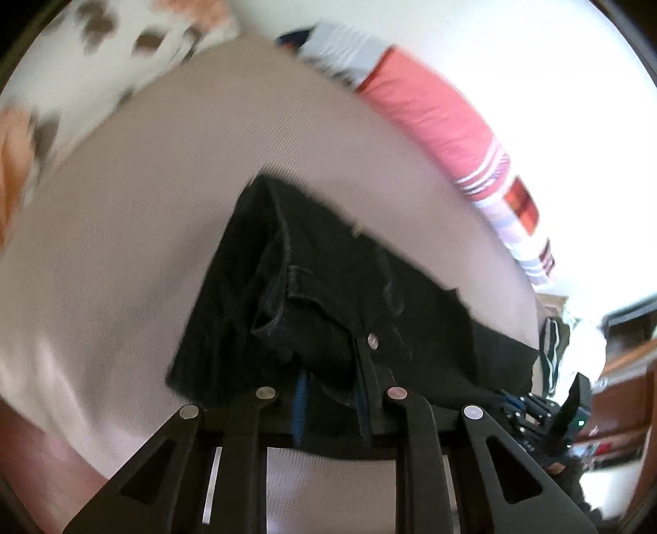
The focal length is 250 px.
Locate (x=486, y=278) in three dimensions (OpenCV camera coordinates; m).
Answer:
(0.328, 0.001, 0.455)

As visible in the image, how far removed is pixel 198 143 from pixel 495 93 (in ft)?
1.877

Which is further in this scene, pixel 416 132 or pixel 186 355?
pixel 416 132

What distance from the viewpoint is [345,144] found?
30.0 centimetres

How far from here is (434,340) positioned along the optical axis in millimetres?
267

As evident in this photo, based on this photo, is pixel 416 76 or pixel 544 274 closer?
pixel 416 76

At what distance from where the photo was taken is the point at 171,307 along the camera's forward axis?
0.142 metres

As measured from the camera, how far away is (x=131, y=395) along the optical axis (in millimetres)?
109

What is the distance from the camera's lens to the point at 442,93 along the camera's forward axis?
0.359 metres

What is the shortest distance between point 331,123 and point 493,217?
47.6 centimetres

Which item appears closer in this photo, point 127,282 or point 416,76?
point 127,282

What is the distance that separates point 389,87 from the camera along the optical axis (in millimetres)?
365

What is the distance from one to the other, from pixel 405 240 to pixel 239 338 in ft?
0.784

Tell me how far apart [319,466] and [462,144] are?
56.8cm

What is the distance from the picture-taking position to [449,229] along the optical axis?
40.1cm

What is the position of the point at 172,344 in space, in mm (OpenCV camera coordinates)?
(-101, 42, 136)

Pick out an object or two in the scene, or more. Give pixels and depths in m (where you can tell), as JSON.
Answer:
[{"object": "metal button", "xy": [372, 340]}, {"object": "dark striped garment", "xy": [552, 349]}, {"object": "beige bed sheet", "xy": [123, 226], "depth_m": 0.132}]

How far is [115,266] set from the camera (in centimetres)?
12.4
